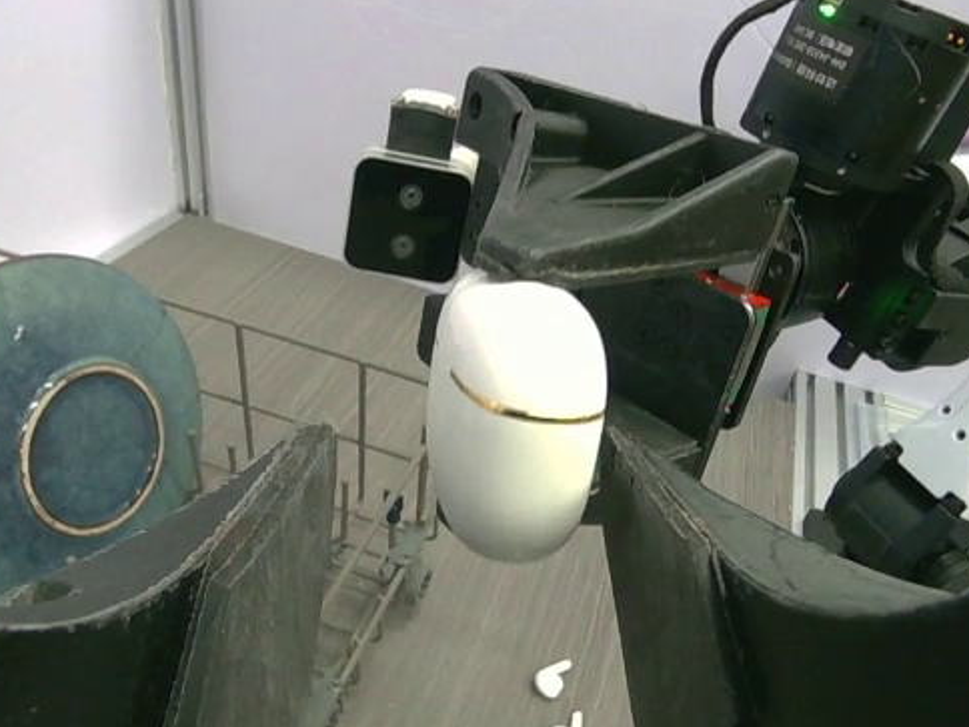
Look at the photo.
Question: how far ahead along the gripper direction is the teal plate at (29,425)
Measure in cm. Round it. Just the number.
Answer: 14

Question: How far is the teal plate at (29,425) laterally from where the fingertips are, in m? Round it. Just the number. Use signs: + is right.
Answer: -0.22

